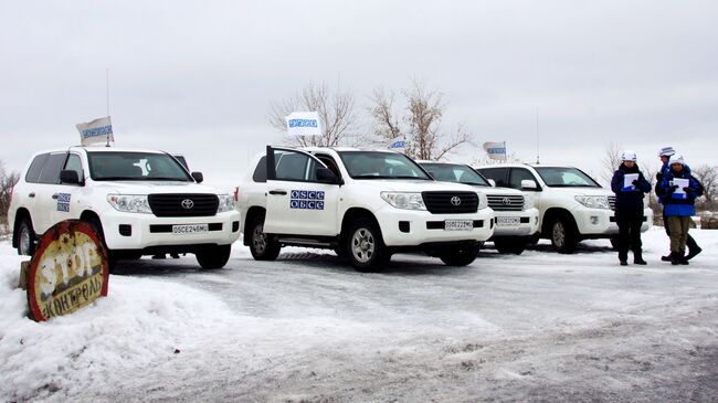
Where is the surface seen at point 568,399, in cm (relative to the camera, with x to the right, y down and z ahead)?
(117, 111, 416)

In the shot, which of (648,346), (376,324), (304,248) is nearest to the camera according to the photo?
(648,346)

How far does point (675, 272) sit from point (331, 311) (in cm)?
546

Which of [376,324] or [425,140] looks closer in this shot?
[376,324]

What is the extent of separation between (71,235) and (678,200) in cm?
869

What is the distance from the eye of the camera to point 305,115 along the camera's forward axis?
1662 centimetres

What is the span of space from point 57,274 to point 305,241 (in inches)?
224

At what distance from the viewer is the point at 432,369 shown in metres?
4.87

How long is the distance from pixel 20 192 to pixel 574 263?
28.9 ft

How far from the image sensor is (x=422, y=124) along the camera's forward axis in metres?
44.7

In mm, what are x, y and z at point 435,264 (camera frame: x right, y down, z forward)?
(1228, 1007, 11875)

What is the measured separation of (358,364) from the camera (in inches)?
198

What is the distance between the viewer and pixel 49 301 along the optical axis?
5727 mm

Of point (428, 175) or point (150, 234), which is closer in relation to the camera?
point (150, 234)

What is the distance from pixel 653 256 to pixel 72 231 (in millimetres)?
10206

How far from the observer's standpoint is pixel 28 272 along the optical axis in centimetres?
567

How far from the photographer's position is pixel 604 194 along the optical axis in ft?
46.5

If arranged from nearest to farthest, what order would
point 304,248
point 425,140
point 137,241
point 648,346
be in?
point 648,346
point 137,241
point 304,248
point 425,140

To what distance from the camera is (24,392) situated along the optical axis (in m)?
4.69

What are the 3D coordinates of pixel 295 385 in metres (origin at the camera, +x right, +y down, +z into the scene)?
(-0.39, 1.14, 4.59)

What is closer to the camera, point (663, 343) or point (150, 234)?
point (663, 343)

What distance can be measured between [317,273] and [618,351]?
5611 millimetres

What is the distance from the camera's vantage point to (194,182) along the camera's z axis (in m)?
11.1
